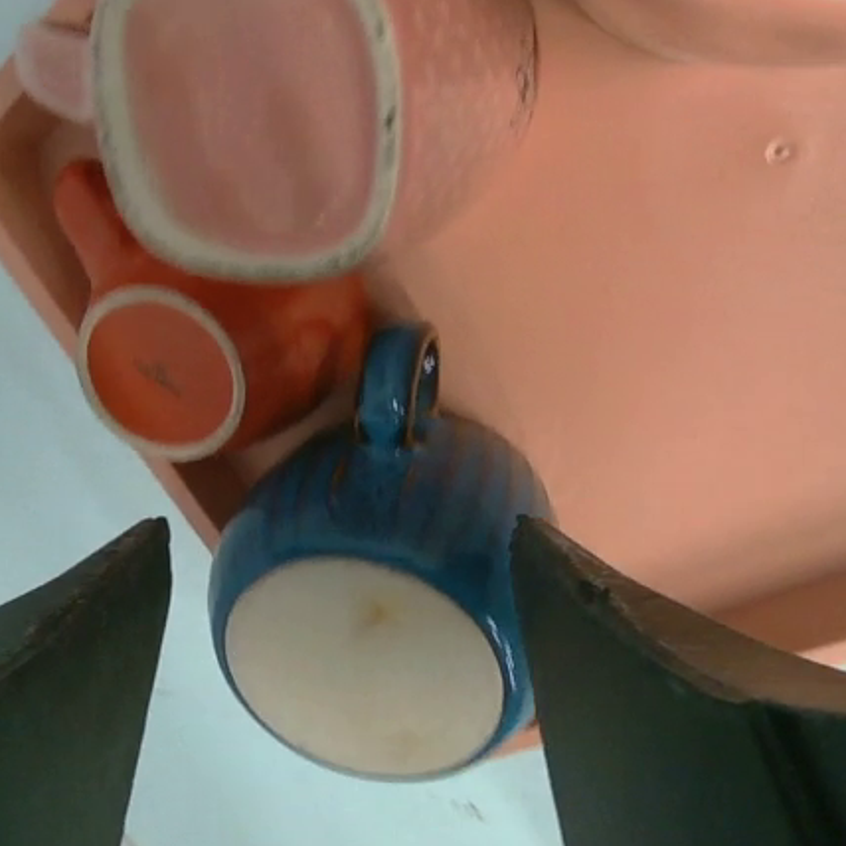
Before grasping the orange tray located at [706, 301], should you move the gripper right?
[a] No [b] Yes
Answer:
[b] Yes
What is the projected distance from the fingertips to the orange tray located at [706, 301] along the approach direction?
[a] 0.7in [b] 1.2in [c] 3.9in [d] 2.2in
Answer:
[d] 2.2in
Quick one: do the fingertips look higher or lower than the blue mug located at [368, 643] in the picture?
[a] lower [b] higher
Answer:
[b] higher
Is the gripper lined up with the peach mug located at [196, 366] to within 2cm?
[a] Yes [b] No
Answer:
[b] No
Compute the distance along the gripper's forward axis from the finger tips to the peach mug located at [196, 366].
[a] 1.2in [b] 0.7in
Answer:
[a] 1.2in
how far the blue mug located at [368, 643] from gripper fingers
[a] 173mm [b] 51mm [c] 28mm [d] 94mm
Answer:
[c] 28mm
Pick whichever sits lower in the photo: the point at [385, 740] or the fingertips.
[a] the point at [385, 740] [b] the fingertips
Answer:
[a] the point at [385, 740]
